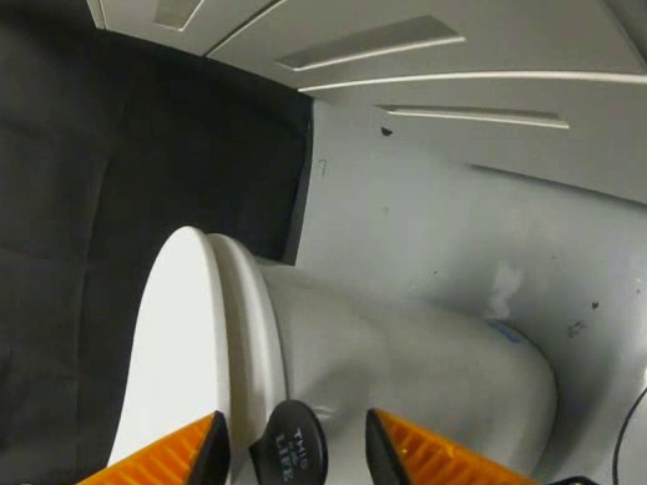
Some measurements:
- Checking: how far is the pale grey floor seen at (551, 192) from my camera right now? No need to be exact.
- 0.48 m
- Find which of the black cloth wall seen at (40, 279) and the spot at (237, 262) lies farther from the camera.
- The black cloth wall seen at (40, 279)
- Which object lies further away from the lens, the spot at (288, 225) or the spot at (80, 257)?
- The spot at (288, 225)
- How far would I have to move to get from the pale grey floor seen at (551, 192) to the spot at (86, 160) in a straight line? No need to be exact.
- 0.93 m
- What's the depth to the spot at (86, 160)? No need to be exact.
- 0.82 m
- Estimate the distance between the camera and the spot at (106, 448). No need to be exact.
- 0.82 m
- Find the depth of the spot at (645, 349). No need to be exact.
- 0.34 m
